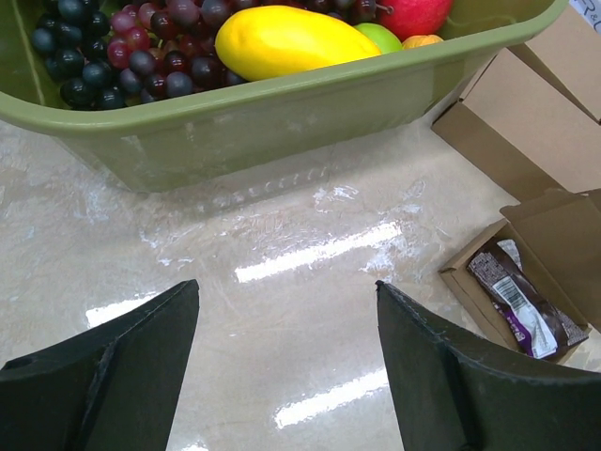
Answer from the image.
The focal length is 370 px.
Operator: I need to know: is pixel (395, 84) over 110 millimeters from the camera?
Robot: yes
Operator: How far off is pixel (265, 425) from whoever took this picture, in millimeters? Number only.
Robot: 298
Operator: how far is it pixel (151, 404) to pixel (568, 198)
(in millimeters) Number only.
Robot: 313
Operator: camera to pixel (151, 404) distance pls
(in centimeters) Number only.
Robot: 10.1
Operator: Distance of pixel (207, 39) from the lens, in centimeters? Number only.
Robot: 28.4
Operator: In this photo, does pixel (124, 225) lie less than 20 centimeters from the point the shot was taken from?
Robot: no
